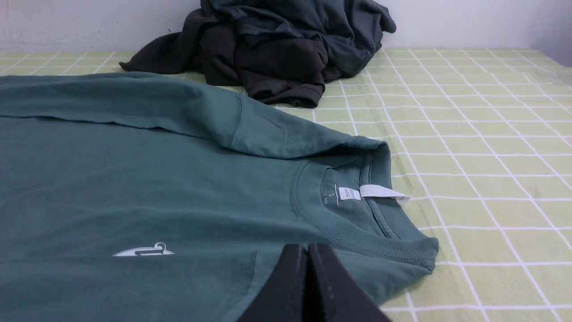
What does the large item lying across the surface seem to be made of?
Fabric

Of the two, the point at pixel <376, 243> and the surface at <558, 139>, which is closest to the camera?
The point at pixel <376, 243>, by the look of it.

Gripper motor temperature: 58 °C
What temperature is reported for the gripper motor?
58 °C

Please tell me whether the surface at <498, 23> or the white logo at pixel <143, 251> is farther from the camera.
The surface at <498, 23> is further.

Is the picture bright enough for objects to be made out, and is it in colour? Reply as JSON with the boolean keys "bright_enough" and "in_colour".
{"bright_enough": true, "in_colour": true}

Camera-to-surface at <138, 56> range (millimetres)? No need to be exact.
Around 647 mm.

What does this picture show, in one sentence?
A dark green garment with small white markings lies spread on a pale surface with a grid of white lines, with a heap of dark cloth behind it and a dark pointed gripper part at the bottom edge.

In this image, which is closer: the surface at <158, 27> or the surface at <521, 114>?
Going with the surface at <521, 114>.

